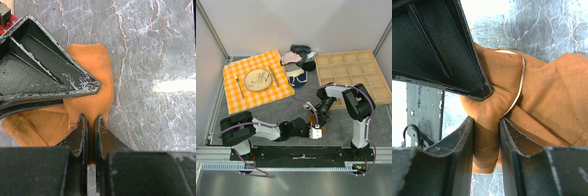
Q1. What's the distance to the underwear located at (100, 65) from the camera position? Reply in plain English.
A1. Maybe 154 millimetres.

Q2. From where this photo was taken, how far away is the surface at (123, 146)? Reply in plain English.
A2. Depth: 78 millimetres.

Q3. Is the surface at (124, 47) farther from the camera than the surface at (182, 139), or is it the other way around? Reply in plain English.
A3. The surface at (124, 47), by depth.

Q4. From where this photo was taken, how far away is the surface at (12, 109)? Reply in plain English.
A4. Close to 134 millimetres.

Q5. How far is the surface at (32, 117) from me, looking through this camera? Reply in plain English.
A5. 187 millimetres or so.

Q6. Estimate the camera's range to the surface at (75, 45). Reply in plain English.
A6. Roughly 156 millimetres.

